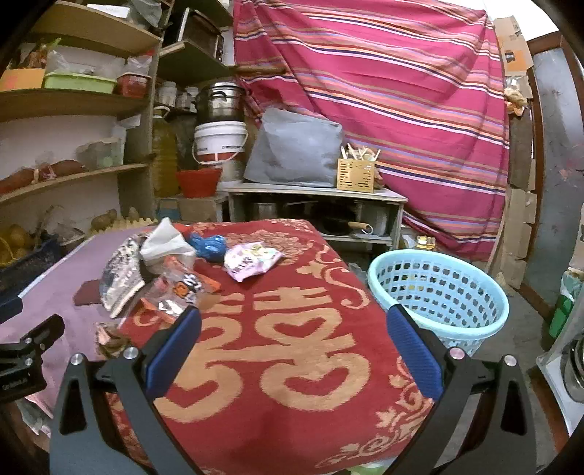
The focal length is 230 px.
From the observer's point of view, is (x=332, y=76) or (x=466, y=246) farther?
(x=466, y=246)

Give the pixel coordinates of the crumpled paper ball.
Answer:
[110, 340]

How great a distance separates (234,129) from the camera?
103.6cm

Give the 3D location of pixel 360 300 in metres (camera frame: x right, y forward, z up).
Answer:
(0.088, 0.278, -0.079)

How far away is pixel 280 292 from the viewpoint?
303 mm

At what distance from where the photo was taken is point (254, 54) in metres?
1.043

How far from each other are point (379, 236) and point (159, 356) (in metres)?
0.980

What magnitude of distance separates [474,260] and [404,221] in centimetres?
68.9

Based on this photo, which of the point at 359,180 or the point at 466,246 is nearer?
the point at 359,180

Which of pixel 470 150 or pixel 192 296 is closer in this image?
pixel 192 296

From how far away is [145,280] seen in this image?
0.239 m

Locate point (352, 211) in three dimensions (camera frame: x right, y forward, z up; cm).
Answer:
(29.2, 108.2, 14.3)

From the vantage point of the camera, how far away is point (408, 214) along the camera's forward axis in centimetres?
121.8

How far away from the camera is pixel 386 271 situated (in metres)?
0.382

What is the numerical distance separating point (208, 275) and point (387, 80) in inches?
51.55

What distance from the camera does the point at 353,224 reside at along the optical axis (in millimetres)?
841

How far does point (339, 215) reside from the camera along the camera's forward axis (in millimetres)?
1004

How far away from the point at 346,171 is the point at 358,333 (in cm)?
76.0
